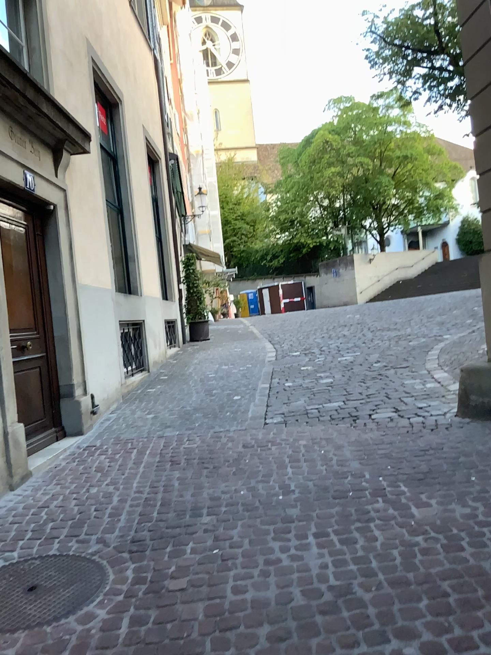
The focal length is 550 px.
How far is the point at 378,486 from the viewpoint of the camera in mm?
3389

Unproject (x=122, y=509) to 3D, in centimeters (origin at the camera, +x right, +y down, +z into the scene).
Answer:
(-78, 121, 348)

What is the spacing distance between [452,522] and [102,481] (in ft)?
7.99

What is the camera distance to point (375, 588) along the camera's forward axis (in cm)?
231

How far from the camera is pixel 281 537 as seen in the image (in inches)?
113

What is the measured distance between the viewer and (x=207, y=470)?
158 inches

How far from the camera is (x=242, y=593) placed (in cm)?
240

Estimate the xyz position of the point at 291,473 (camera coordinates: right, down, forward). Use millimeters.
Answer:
(327, 1062, 3787)

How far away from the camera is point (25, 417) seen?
15.5ft

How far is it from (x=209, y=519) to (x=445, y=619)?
1.49 meters

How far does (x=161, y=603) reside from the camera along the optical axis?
2412 mm

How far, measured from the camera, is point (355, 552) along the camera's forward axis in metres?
2.61

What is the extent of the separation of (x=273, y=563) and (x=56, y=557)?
1.18 m

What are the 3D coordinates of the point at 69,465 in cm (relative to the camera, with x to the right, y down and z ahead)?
(-142, 117, 441)

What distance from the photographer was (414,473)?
355 centimetres
